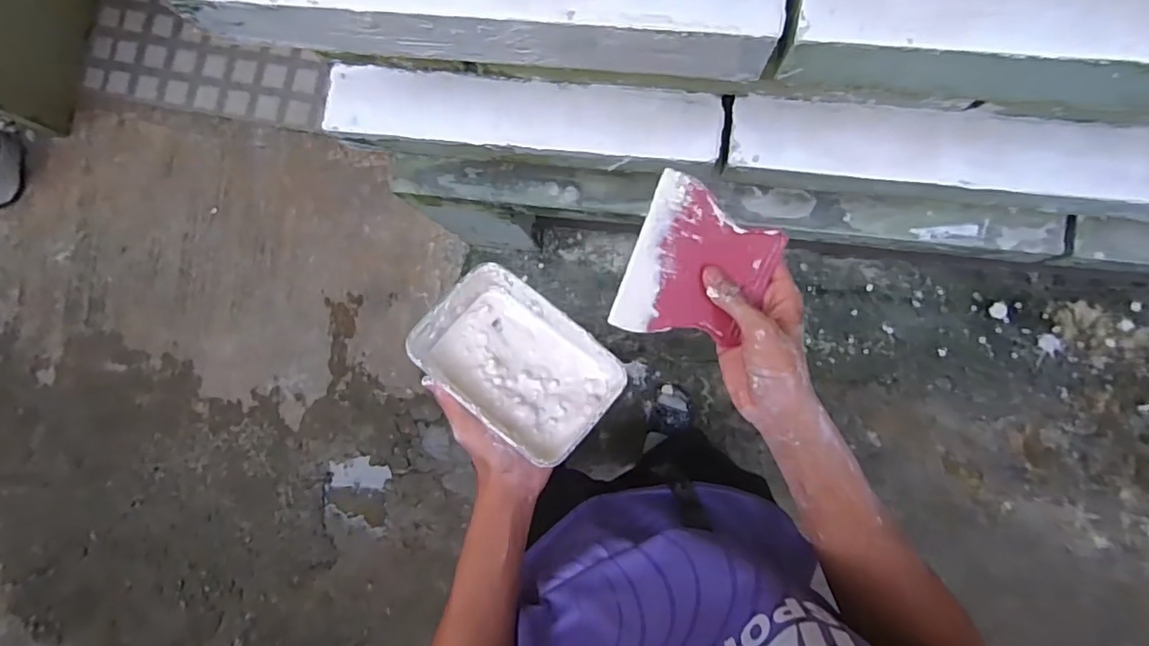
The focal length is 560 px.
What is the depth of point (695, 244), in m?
0.431
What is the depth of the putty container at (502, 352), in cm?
49.6
